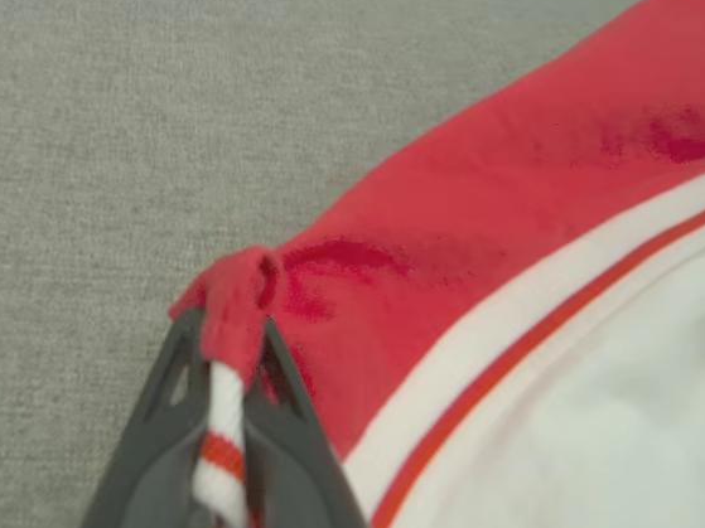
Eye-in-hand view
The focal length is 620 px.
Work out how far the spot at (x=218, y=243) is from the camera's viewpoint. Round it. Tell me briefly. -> 14 cm, roughly.
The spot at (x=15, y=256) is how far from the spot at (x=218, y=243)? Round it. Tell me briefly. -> They're about 5 cm apart.
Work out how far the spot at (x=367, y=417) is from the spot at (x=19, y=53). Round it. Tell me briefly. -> It's about 15 cm.
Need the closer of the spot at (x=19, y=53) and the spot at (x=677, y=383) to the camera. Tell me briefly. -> The spot at (x=677, y=383) is in front.
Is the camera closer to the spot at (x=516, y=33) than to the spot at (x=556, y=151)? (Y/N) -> N
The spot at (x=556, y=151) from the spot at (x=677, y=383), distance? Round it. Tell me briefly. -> Looks like 6 cm.
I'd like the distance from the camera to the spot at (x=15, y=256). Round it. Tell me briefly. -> Its depth is about 12 cm.
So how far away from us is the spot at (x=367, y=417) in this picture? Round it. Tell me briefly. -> Around 12 cm.
